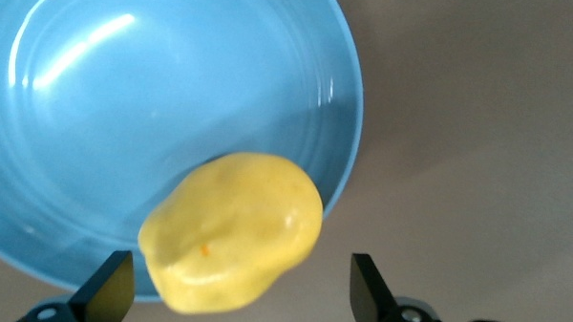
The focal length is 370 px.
Operator: Before grasping, in my camera's picture, do I need to go up or down to point straight at the potato?
Robot: Up.
